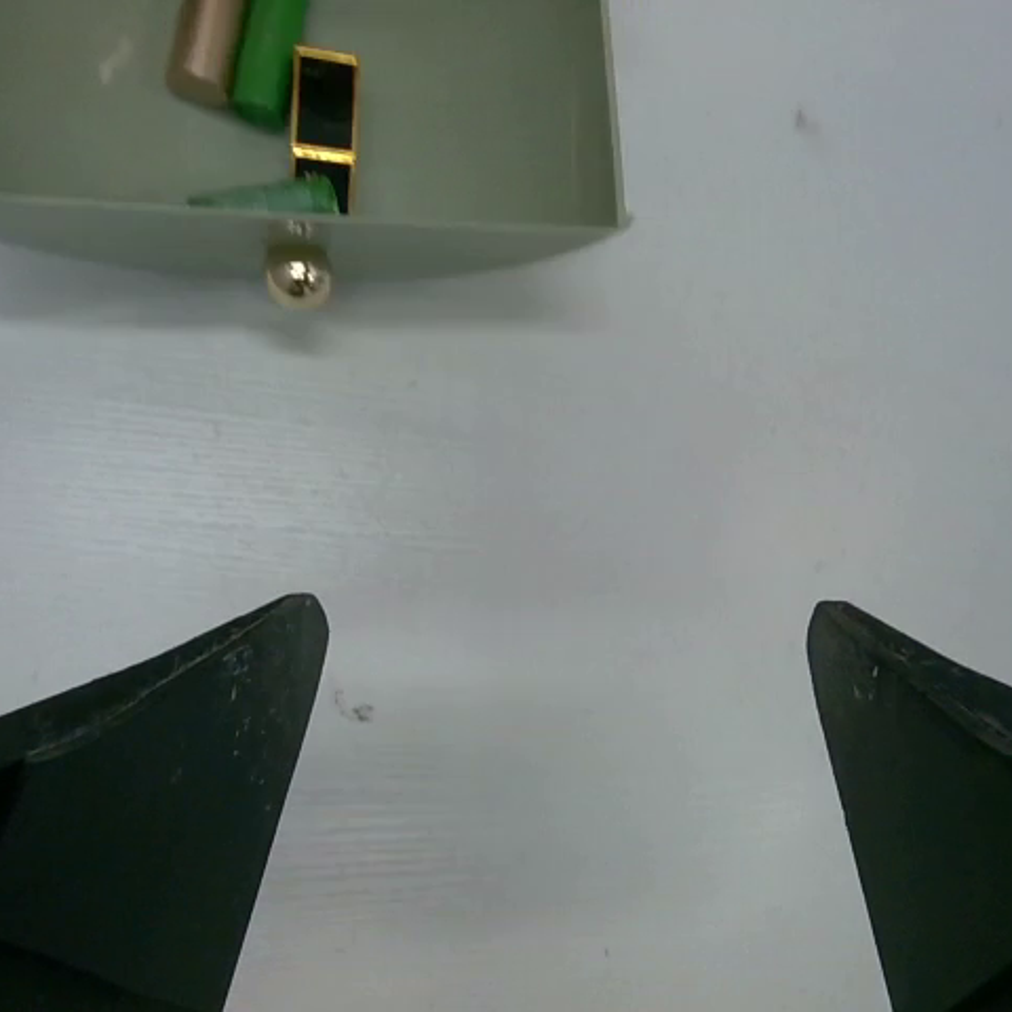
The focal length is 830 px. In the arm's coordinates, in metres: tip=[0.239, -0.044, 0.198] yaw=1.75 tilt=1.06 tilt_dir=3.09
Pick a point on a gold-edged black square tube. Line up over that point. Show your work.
Gold-edged black square tube: at (325, 79)
Spot straight below the gripper: (397, 621)
Error right in the picture ≈ -0.041 m
Error up in the picture ≈ 0.190 m
Picture right, in the arm's axes = (cos(yaw), sin(yaw)) = (cos(1.75), sin(1.75)) = (-0.178, 0.984)
Picture up, in the arm's axes = (-sin(yaw), cos(yaw)) = (-0.984, -0.178)
Move = error right * picture right + error up * picture up = -0.041 * (-0.178, 0.984) + 0.190 * (-0.984, -0.178) = (-0.180, -0.074) m
Goal = tip + move = (0.239, -0.044) + (-0.180, -0.074) = (0.059, -0.118) m
Distance to move = sqrt((-0.180)^2 + (-0.074)^2) = 0.195 m
Lined up before the move (within 0.02 m)? 0.195 >= 0.02, so no
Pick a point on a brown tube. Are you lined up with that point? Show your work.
Brown tube: at (209, 30)
Spot straight below the gripper: (397, 621)
Error right in the picture ≈ -0.079 m
Error up in the picture ≈ 0.199 m
Picture right, in the arm's axes = (cos(yaw), sin(yaw)) = (cos(1.75), sin(1.75)) = (-0.178, 0.984)
Picture up, in the arm's axes = (-sin(yaw), cos(yaw)) = (-0.984, -0.178)
Move = error right * picture right + error up * picture up = -0.079 * (-0.178, 0.984) + 0.199 * (-0.984, -0.178) = (-0.182, -0.113) m
Goal = tip + move = (0.239, -0.044) + (-0.182, -0.113) = (0.057, -0.157) m
Distance to move = sqrt((-0.182)^2 + (-0.113)^2) = 0.214 m
Lined up (within 0.02 m)? 0.214 >= 0.02, so no
